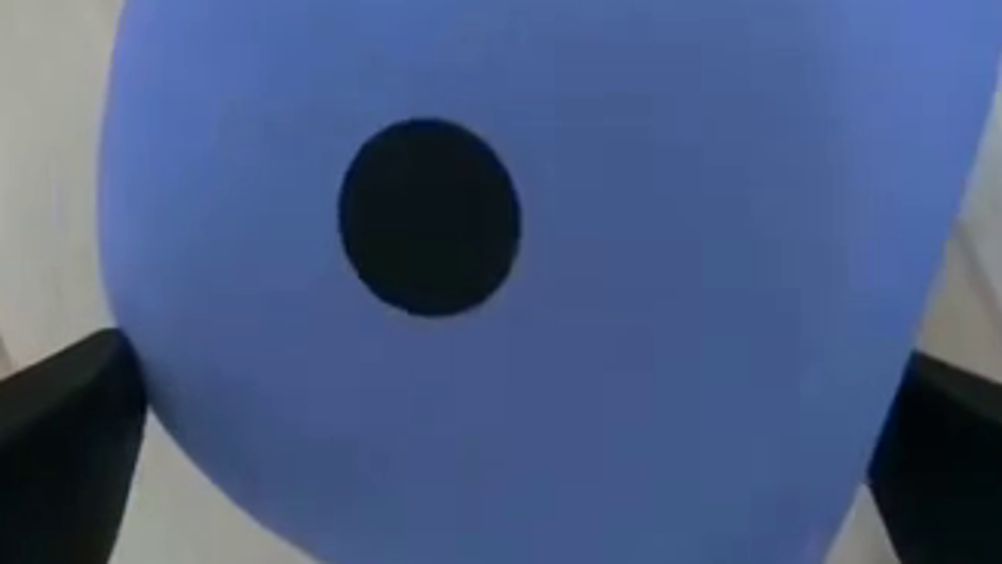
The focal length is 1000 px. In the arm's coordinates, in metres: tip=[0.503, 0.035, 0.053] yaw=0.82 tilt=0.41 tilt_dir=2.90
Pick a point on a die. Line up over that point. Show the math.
Die: pixel (550, 170)
Spot straight below the gripper: (503, 376)
Error right in the picture ≈ 0.007 m
Error up in the picture ≈ 0.022 m
Picture right, in the arm's axes = (cos(yaw), sin(yaw)) = (cos(0.82), sin(0.82)) = (0.682, 0.731)
Picture up, in the arm's axes = (-sin(yaw), cos(yaw)) = (-0.731, 0.682)
Move = error right * picture right + error up * picture up = 0.007 * (0.682, 0.731) + 0.022 * (-0.731, 0.682) = (-0.011, 0.020) m
Goal = tip + move = (0.503, 0.035) + (-0.011, 0.020) = (0.492, 0.055) m
Length of the move = sqrt((-0.011)^2 + 0.020^2) = 0.023 m
Lined up before moving (within 0.02 m)? 0.023 >= 0.02, so no
